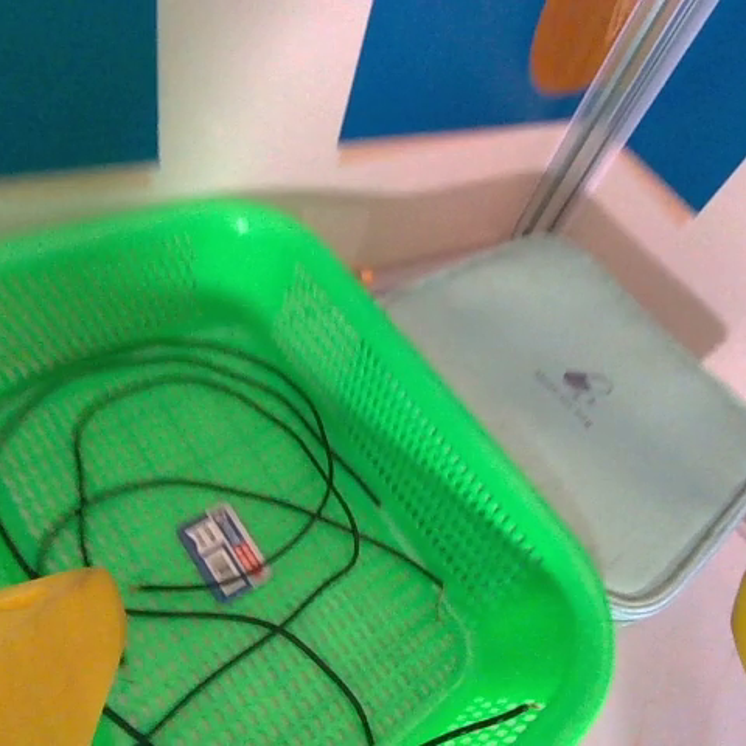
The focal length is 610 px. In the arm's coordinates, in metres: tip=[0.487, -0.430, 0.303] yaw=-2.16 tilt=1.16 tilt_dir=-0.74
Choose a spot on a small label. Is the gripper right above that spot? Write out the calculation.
Small label: pixel (223, 543)
Where the gripper would land: below the image
Gap right in the image ≈ -0.032 m
Gap up in the image ≈ 0.120 m
Image right, in the arm's axes = (cos(yaw), sin(yaw)) = (cos(-2.16), sin(-2.16)) = (-0.556, -0.831)
Image up, in the arm's axes = (-sin(yaw), cos(yaw)) = (0.831, -0.556)
Move = gap right × image right + gap up × image up = -0.032 × (-0.556, -0.831) + 0.120 × (0.831, -0.556) = (0.118, -0.040) m
Target = tip + move = (0.487, -0.430) + (0.118, -0.040) = (0.605, -0.470) m
Distance to move = √(0.118² + (-0.040)²) = 0.125 m
Lined up (within 0.02 m)? 0.125 ≥ 0.02, so no
